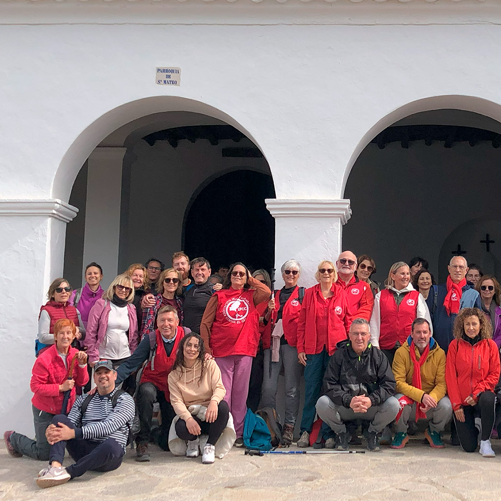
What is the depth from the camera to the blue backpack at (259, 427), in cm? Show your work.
Edge pixels: (251, 410), (251, 449)
Real span parallel to the image plane ≈ 31.8 cm
Span in pixels = 449 − 410 = 39 px
Focal length ≈ 760 px
Depth = focal length × real span / span in pixels = 760 × 31.8 / 39 = 619.7 cm
